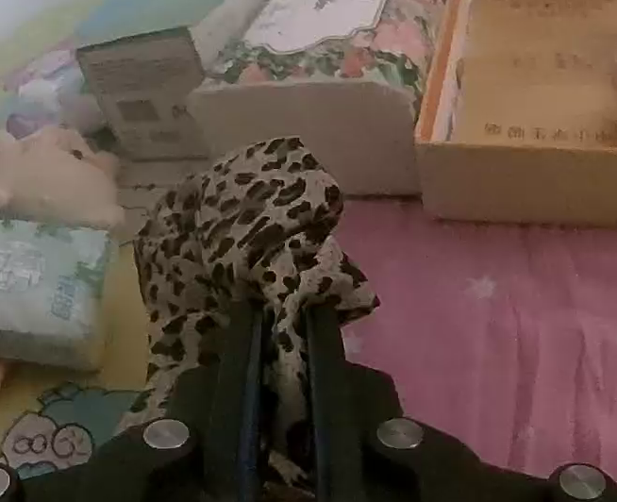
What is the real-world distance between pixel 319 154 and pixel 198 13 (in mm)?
78

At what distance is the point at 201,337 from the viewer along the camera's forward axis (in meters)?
0.135

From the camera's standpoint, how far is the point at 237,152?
15.7cm

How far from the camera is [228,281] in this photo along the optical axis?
0.128m

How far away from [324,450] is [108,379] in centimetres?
12.7

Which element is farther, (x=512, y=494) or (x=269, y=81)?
(x=269, y=81)

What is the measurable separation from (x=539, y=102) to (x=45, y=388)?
0.749 feet

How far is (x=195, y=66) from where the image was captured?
0.223 metres

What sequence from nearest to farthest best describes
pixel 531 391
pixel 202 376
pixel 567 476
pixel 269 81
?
1. pixel 567 476
2. pixel 202 376
3. pixel 531 391
4. pixel 269 81

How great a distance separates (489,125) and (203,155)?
12.7cm

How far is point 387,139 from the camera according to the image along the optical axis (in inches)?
7.66

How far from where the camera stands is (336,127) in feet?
0.646

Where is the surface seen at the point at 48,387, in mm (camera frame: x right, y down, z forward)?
(-91, 51, 190)

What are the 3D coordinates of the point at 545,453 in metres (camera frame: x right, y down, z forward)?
(0.062, 0.055, 0.138)

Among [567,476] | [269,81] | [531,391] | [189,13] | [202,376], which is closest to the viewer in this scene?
[567,476]

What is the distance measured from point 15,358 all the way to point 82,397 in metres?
0.027

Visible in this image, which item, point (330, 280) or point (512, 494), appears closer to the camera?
point (512, 494)

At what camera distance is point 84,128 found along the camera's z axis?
27.3 centimetres

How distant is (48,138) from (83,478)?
173 mm

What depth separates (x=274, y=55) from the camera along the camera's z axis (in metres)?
0.197

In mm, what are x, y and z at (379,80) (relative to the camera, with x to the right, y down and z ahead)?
(23, -54, 179)

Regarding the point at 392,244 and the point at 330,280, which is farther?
the point at 392,244

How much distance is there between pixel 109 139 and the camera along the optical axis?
27.8 cm
